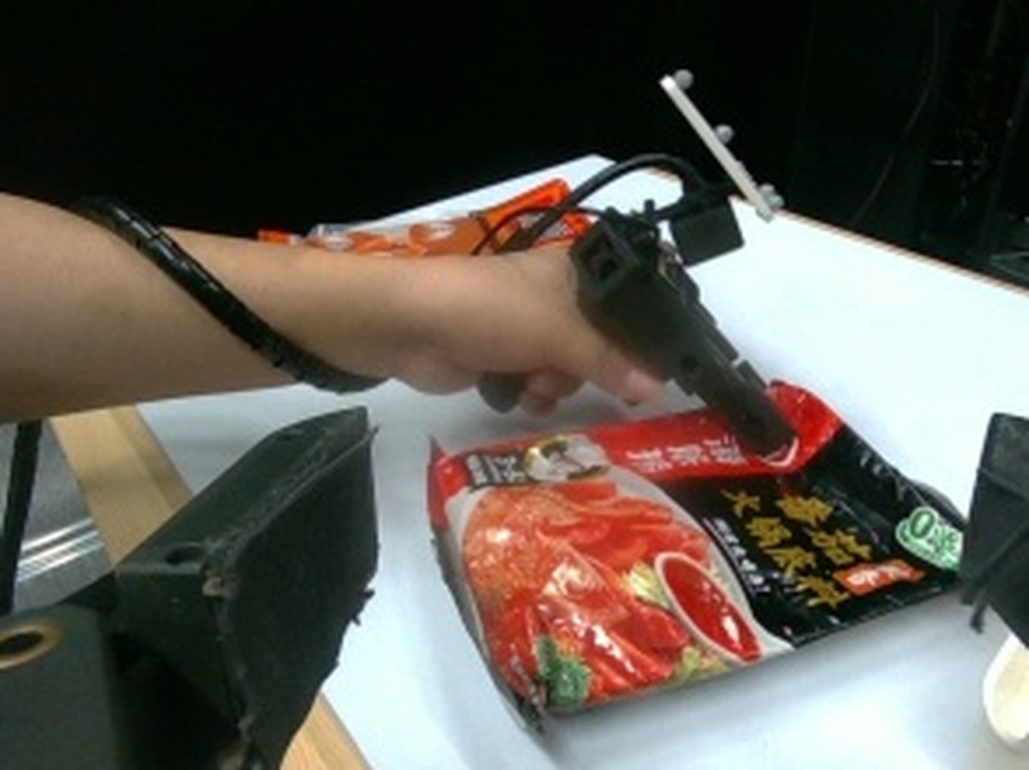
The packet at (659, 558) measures 19.4 cm across.
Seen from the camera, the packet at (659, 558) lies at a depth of 28.5 cm.
